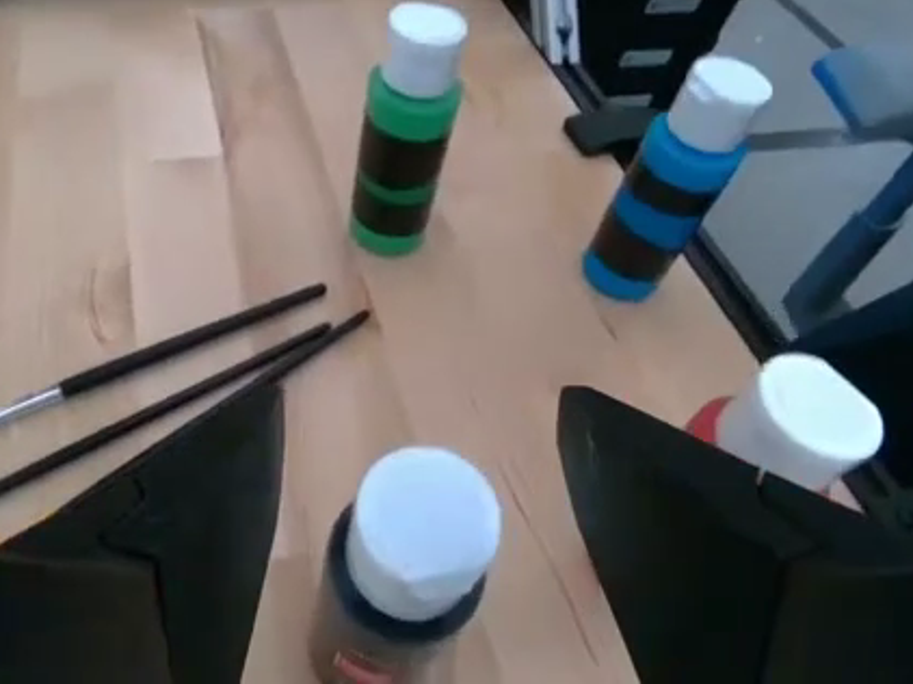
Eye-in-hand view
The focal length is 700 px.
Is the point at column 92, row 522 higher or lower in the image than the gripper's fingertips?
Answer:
lower
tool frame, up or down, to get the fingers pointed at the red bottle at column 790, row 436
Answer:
down
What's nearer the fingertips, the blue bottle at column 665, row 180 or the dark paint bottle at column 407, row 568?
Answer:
dark paint bottle
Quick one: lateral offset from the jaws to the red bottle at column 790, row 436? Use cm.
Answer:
right 8.2
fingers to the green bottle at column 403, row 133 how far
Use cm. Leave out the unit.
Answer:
16.3
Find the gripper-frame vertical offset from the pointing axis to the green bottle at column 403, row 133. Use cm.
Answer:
up 2.6
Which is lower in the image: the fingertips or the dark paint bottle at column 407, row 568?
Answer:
the dark paint bottle at column 407, row 568
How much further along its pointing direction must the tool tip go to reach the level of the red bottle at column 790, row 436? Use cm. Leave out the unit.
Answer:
3.5
